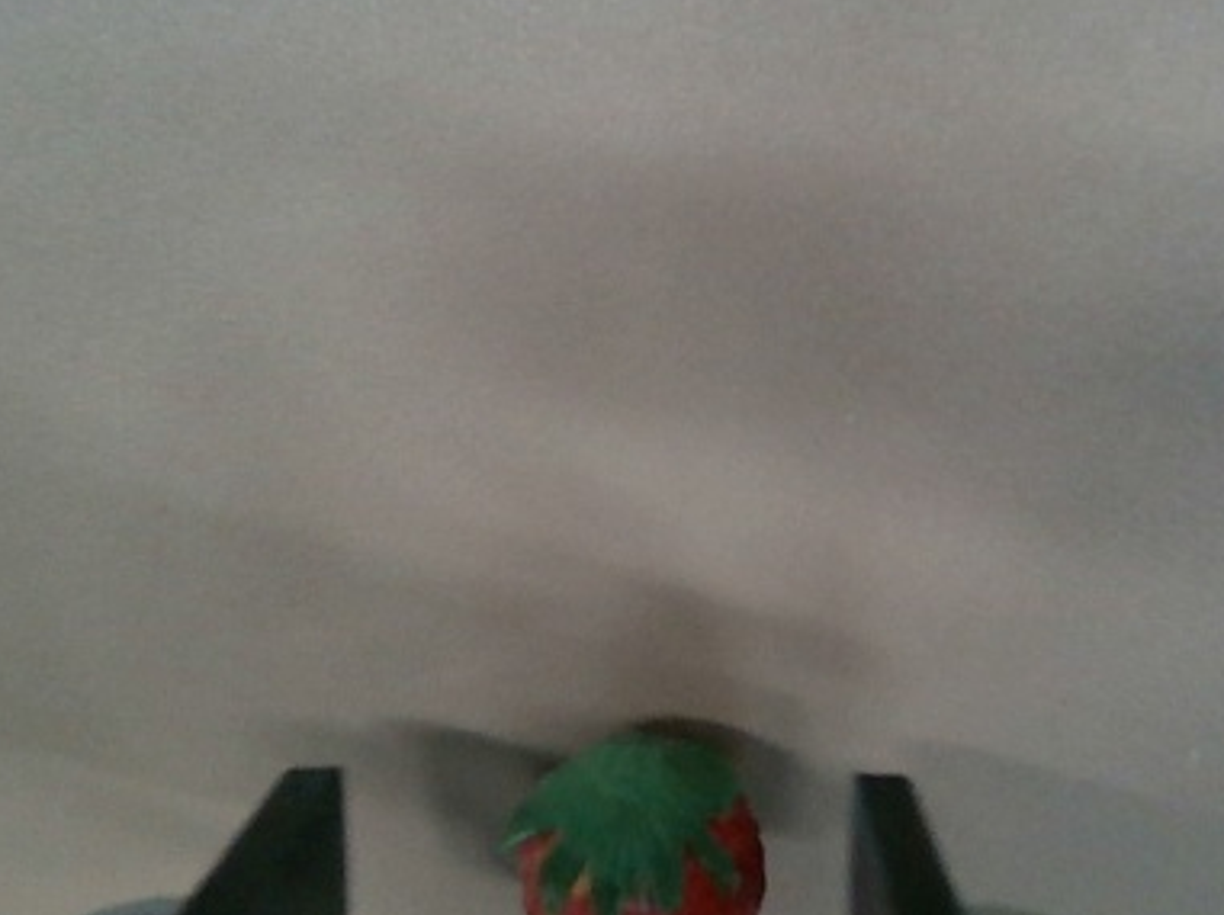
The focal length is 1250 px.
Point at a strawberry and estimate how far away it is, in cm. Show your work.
Position in the image: (634, 839)
Opposite edges: (526, 909), (755, 835)
Size in the image = √((755 - 526)² + (909 - 835)²) = 241 px
Real size ≈ 2.9 cm
Distance from the camera = focal length × real size / size in the image = 1250 × 2.9 / 241 = 15.0 cm
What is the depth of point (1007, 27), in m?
0.136
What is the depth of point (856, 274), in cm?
14.5
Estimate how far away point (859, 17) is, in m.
0.137
